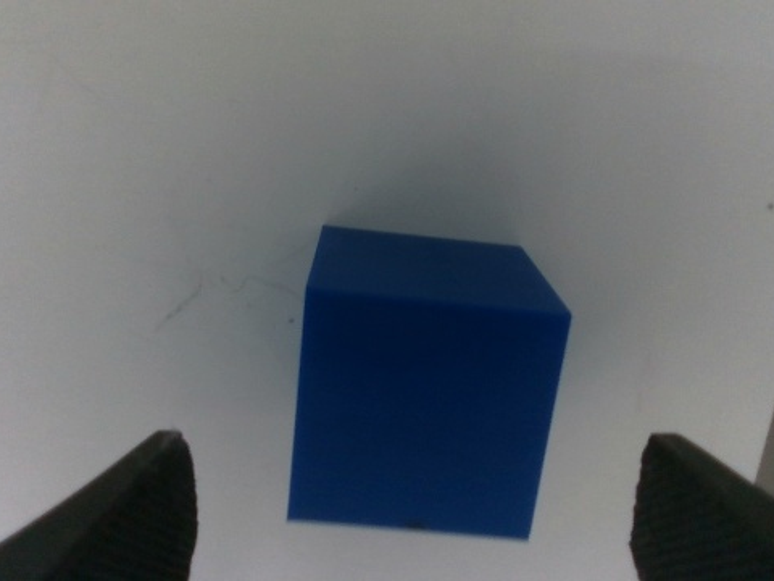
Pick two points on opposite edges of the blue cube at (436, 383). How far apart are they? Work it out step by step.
Physical size ≈ 4.9 cm
Edge pixels: (300, 372), (555, 394)
Size in pixels = √((555 - 300)² + (394 - 372)²) = 256 px
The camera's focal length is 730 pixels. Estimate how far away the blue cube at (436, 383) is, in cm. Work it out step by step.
Distance from the camera = focal length × physical size / size in pixels = 730 × 4.9 / 256 = 14.0 cm
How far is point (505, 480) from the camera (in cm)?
14.2
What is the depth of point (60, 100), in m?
0.171
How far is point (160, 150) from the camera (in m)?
0.175
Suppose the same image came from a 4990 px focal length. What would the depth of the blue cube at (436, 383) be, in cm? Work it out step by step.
Distance from the camera = focal length × physical size / size in pixels = 4990 × 4.9 / 256 = 95.5 cm
